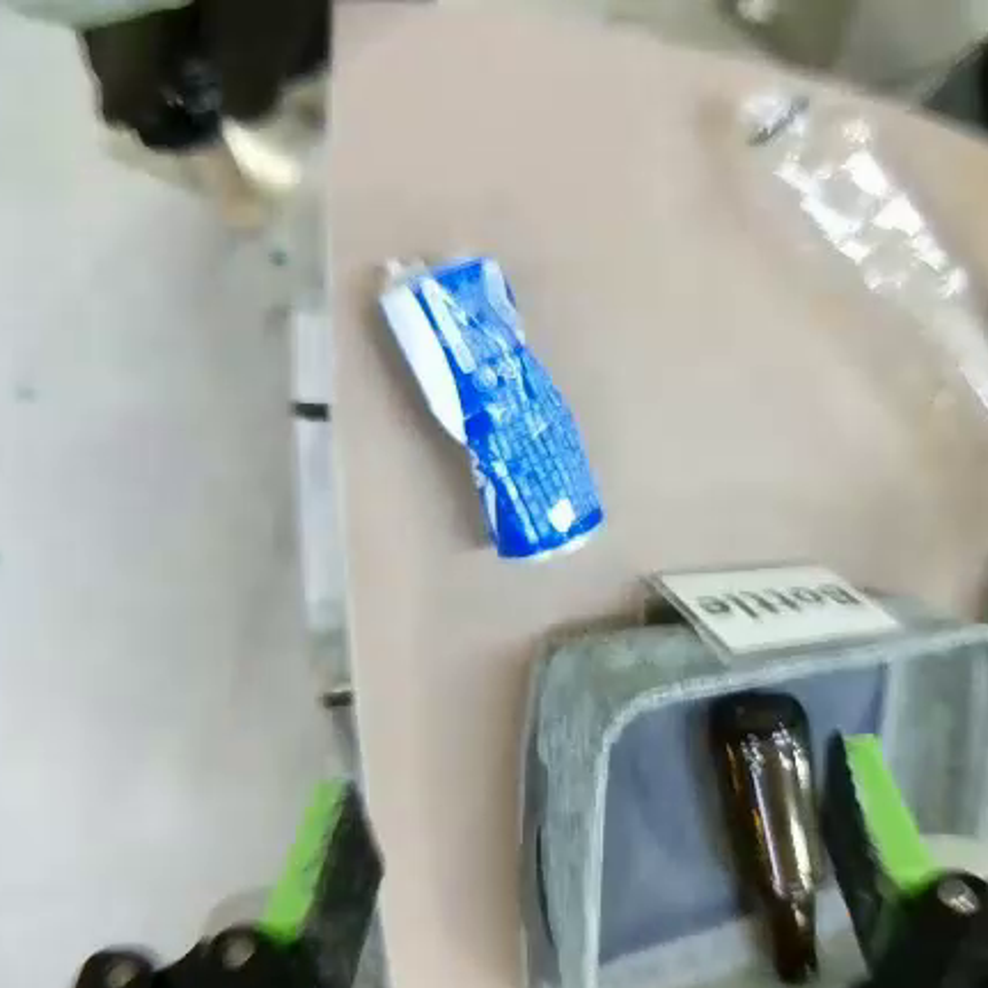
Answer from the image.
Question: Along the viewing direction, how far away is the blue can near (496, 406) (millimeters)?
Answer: 335 mm

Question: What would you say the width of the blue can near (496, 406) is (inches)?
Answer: 1.9 in

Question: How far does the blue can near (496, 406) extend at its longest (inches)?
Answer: 5.1 in

